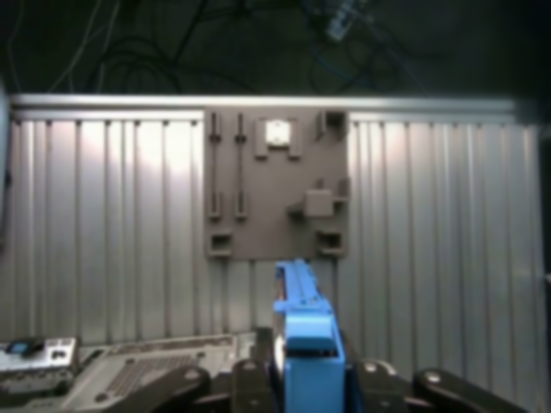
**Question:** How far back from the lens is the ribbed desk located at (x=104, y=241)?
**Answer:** 47.0 cm

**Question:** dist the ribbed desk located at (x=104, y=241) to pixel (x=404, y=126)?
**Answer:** 46.7 cm

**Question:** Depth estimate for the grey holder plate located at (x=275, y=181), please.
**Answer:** 48.3 cm

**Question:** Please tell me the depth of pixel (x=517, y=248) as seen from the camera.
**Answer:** 51.9 cm

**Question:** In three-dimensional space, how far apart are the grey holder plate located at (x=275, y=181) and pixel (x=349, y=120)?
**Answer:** 13.0 cm

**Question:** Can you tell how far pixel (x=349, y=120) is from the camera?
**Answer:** 46.3 cm

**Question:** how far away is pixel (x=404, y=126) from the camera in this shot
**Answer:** 51.5 cm

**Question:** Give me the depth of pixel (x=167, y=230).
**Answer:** 47.7 cm

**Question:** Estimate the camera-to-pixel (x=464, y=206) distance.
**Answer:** 51.6 cm

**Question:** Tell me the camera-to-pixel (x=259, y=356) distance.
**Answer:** 12.2 cm

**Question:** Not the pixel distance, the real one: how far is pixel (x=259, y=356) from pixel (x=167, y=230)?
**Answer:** 38.5 cm

